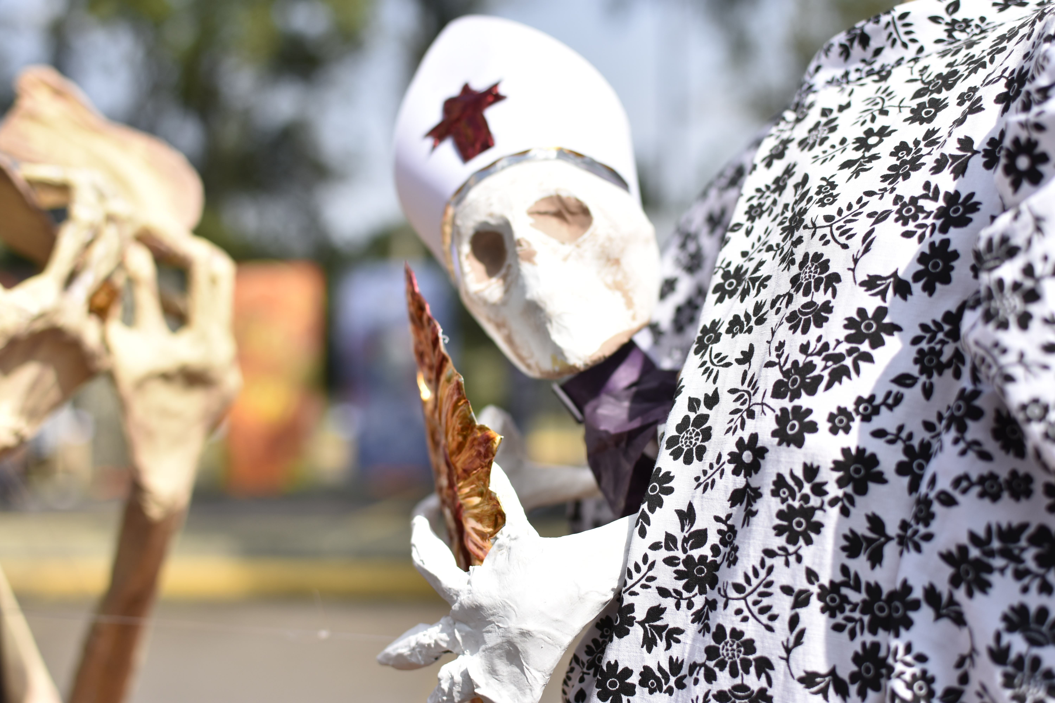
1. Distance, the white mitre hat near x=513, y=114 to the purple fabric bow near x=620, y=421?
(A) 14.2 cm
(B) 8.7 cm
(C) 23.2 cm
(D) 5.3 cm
C
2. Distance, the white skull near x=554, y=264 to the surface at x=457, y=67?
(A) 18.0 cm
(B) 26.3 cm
A
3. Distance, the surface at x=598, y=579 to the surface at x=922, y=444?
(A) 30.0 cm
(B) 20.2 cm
B
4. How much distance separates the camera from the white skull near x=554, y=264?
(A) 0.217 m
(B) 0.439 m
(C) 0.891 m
C
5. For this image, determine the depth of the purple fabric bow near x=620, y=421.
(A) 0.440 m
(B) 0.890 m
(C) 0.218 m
B
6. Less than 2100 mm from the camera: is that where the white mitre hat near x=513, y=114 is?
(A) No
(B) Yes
B
